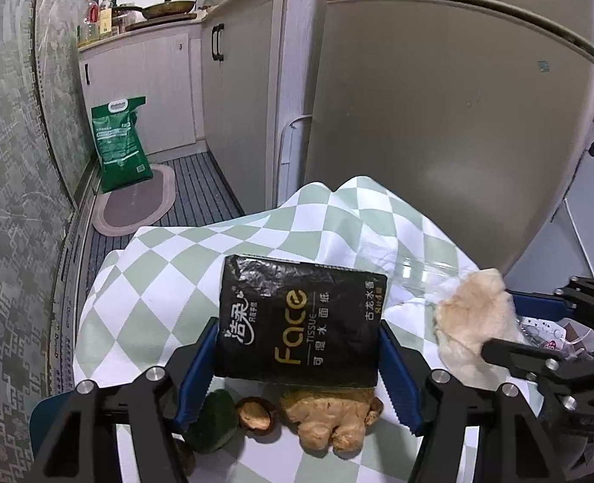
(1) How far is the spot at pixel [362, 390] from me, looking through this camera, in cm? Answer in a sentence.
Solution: In this image, the depth of the spot at pixel [362, 390] is roughly 10.7 cm.
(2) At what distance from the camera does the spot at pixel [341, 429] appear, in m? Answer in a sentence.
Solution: The spot at pixel [341, 429] lies at roughly 0.096 m from the camera.
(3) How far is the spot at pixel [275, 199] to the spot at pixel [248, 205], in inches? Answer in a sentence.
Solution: A straight line from the spot at pixel [275, 199] to the spot at pixel [248, 205] would be 8.1 in long.
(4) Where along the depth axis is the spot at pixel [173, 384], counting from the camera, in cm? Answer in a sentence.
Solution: The spot at pixel [173, 384] appears at a camera distance of 6.7 cm.
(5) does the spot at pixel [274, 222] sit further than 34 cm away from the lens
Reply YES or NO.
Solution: NO
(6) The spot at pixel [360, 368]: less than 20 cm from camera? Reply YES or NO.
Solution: YES
